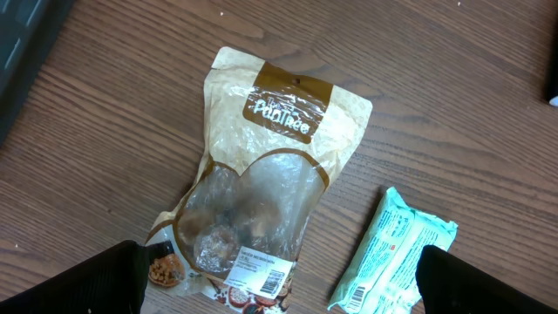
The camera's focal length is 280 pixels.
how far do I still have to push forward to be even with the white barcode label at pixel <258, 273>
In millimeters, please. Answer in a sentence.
Ignoring sideways offset, the white barcode label at pixel <258, 273> is ahead of the fingertips along the approach axis by 99 millimeters.
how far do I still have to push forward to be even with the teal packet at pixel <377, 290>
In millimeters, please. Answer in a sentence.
Ignoring sideways offset, the teal packet at pixel <377, 290> is ahead of the fingertips along the approach axis by 109 millimeters.
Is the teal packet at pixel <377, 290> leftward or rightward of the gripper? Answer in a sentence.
Relative to the gripper, the teal packet at pixel <377, 290> is on the right.
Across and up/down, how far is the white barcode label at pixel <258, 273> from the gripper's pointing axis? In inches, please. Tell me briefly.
You'd move 0.7 inches left and 4.7 inches down.
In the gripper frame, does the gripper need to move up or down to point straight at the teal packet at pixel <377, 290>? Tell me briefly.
Move down.
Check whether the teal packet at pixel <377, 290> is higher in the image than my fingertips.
No.
